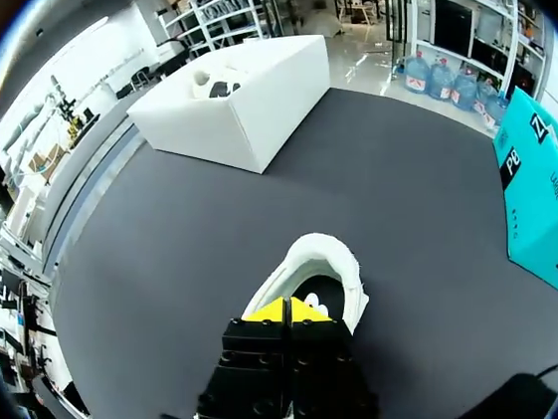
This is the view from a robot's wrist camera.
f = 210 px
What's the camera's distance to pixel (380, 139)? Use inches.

Approx. 12 in

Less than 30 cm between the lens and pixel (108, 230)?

No

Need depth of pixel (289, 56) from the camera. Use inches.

Approx. 10 in

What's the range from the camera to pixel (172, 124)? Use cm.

Approx. 32 cm

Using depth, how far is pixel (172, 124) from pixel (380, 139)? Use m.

Approx. 0.36 m

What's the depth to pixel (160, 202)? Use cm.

Approx. 35 cm

